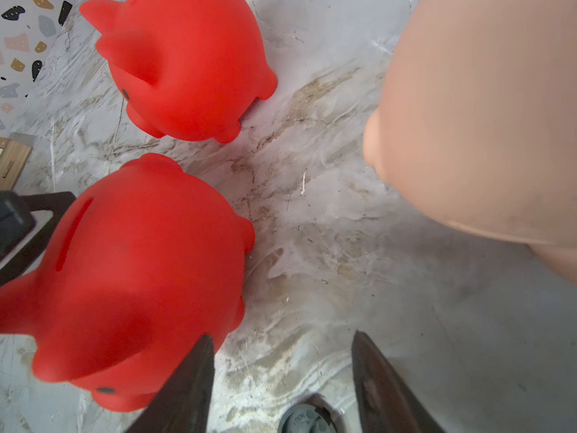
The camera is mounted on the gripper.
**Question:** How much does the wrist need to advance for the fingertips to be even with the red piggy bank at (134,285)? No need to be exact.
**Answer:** approximately 2 cm

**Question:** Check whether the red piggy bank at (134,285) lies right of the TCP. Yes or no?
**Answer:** no

